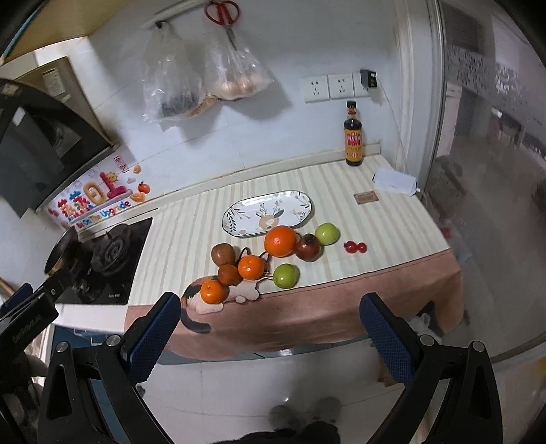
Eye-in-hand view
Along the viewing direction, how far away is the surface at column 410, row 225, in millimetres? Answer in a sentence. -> Along the camera's viewing axis, the surface at column 410, row 225 is 529 mm out.
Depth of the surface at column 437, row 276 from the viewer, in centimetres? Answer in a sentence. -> Looking through the camera, the surface at column 437, row 276 is about 41.2 cm away.
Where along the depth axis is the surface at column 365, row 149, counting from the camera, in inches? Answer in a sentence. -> From where the picture was taken, the surface at column 365, row 149 is about 30.0 in away.
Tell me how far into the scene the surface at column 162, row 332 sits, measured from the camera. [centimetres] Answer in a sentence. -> The surface at column 162, row 332 has a depth from the camera of 8.4 cm.
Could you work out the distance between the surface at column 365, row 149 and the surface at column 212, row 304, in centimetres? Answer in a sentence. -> The surface at column 365, row 149 and the surface at column 212, row 304 are 76.3 cm apart.
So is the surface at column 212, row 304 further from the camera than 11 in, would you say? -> Yes.
